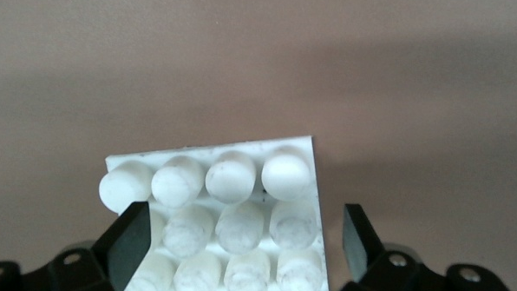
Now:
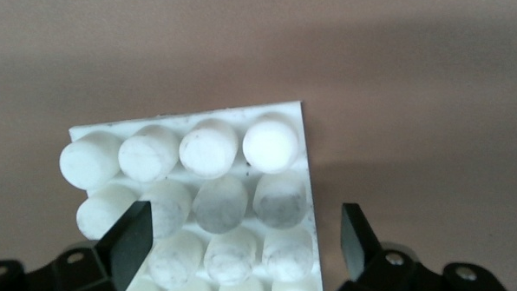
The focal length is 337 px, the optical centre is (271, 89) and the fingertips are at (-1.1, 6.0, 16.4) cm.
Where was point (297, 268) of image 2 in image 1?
[308, 286]
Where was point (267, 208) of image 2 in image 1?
[282, 231]
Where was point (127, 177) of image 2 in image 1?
[158, 203]
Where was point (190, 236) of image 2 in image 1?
[212, 256]
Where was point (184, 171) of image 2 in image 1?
[208, 198]
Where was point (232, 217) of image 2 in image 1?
[250, 239]
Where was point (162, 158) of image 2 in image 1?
[190, 187]
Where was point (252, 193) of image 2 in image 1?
[268, 217]
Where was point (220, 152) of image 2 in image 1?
[242, 182]
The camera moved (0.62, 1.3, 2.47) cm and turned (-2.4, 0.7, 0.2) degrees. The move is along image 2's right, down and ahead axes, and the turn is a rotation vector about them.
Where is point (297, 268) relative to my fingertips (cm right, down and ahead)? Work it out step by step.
Same point in image 1: (308, 286)
Lens distortion: small
With the camera's turn undone = (308, 286) rotated by (2.4, -0.7, -0.2) degrees = (304, 267)
Disparity in x = 304 - 297 = 7 px, too small to triangulate
Depth by eye ≈ 17.3 cm
Right of the camera = (x - centre x) · depth / focal length = (297 - 271) · 17.3 / 337 = 1.3 cm
Down from the camera = (y - centre y) · depth / focal length = (268 - 89) · 17.3 / 337 = 9.2 cm
From the fingertips = (right, down, depth) - fingertips = (1.3, 9.2, 17.3) - (-1.1, 6.0, 16.4) = (2.4, 3.2, 0.9) cm
Is that point where the fingertips would close? no
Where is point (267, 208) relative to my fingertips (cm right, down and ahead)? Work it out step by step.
Same point in image 1: (282, 231)
Lens distortion: small
With the camera's turn undone = (282, 231) rotated by (2.4, -0.7, -0.2) degrees = (278, 215)
Disparity in x = 278 - 267 = 11 px
Pixels from centre = 278 - 271 = 7 px
Depth = (focal length · move right - pixels from centre · move ahead) / disparity = (337 · 0.62 - 7 · 2.47) / 11 = (208.94 - 17.29) / 11 = 191.65 / 11 = 17.4 cm
Right of the camera = (x - centre x) · depth / focal length = (267 - 271) · 17.4 / 337 = -0.2 cm
Down from the camera = (y - centre y) · depth / focal length = (208 - 89) · 17.4 / 337 = 6.1 cm
From the fingertips = (right, down, depth) - fingertips = (-0.2, 6.1, 17.4) - (-1.1, 6.0, 16.4) = (0.9, 0.1, 1.0) cm
Is that point where the fingertips would close? maybe
